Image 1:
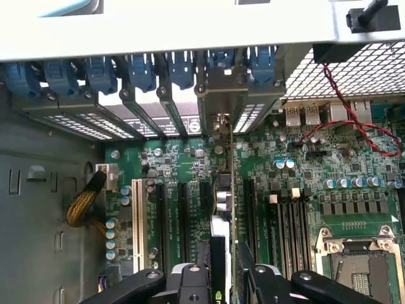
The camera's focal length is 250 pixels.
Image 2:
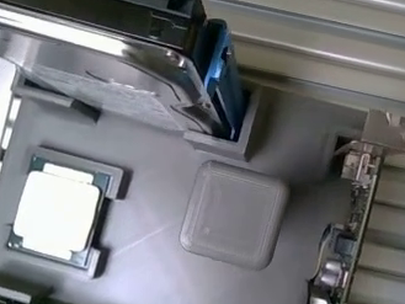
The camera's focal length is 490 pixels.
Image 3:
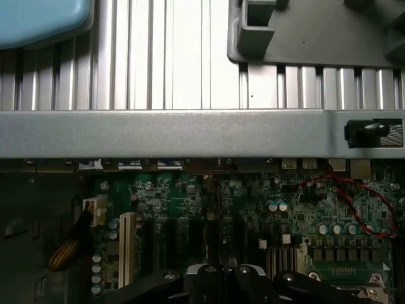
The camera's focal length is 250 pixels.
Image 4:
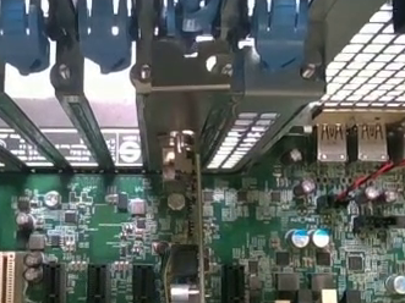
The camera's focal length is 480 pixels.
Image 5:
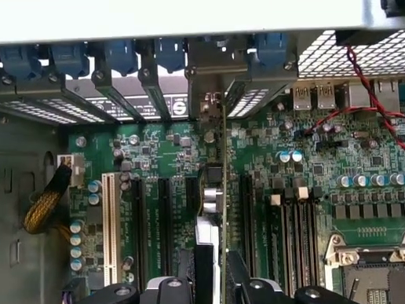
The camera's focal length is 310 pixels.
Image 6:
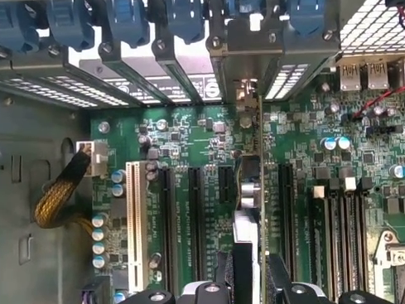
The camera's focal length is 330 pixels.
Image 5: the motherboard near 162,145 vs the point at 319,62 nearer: the point at 319,62
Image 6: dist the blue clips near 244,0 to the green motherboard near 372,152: 15.8 cm
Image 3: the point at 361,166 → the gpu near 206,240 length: 14.6 cm
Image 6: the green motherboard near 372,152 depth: 21.6 cm
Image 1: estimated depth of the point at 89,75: 12.1 cm
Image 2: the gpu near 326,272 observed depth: 20.7 cm
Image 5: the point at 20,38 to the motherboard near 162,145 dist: 15.6 cm
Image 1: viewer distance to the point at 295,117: 22.6 cm
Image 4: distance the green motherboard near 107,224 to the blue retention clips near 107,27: 12.9 cm
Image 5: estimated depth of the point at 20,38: 8.8 cm
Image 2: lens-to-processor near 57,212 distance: 28.2 cm
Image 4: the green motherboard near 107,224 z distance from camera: 22.0 cm
